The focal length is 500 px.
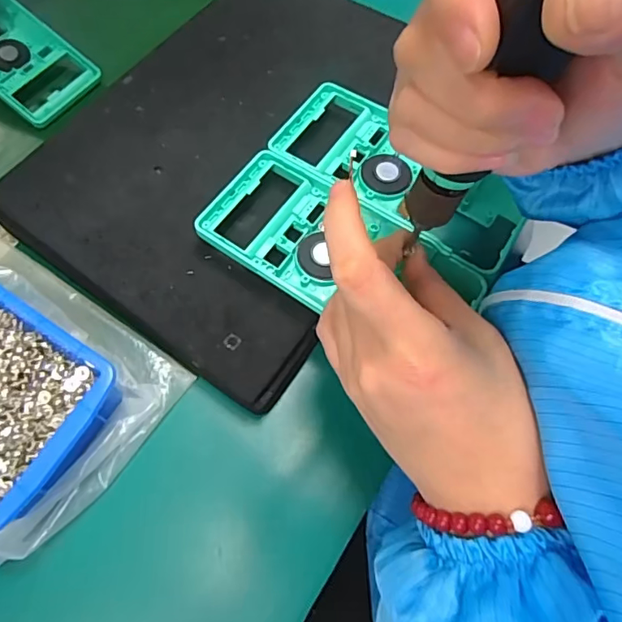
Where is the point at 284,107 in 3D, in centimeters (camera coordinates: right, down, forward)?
(-2.1, -16.0, 37.8)

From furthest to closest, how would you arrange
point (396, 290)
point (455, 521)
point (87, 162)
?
point (87, 162)
point (455, 521)
point (396, 290)

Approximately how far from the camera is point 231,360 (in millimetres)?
301

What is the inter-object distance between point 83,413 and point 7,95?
30.2cm

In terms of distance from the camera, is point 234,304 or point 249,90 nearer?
point 234,304

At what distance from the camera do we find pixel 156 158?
35.4 cm

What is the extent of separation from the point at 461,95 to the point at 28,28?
0.443m

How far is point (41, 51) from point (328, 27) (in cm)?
26.1

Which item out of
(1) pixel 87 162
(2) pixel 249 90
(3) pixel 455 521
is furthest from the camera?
(2) pixel 249 90

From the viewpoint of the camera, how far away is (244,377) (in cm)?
30.1

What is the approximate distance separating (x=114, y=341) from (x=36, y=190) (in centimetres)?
12.6

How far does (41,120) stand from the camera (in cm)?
39.0

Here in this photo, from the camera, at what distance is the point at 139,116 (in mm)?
366

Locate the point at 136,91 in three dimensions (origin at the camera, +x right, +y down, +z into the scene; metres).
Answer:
(-0.140, -0.177, 0.373)

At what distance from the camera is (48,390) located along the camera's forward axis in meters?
0.286

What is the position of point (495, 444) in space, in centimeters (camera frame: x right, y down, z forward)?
(7.2, 5.2, 21.8)

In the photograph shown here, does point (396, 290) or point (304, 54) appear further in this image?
point (304, 54)

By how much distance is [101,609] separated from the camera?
0.305 metres

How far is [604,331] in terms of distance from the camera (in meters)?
0.230

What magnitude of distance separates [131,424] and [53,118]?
277mm

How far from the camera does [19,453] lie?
0.858 ft

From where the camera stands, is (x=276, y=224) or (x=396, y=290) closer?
(x=396, y=290)

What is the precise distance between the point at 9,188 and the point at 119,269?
4.32 inches
